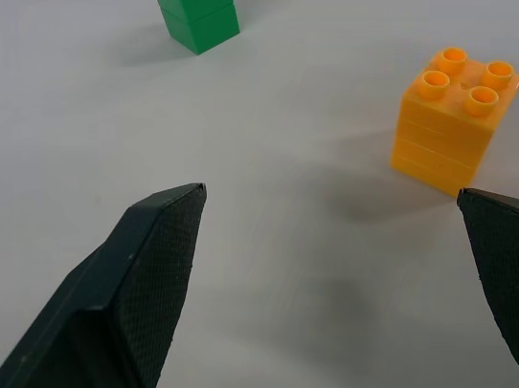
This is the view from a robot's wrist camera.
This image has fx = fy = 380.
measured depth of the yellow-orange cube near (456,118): 13.4cm
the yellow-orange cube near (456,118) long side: 5.2cm
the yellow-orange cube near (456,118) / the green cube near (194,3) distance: 16.1cm
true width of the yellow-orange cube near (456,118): 3.4cm
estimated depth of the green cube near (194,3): 21.3cm
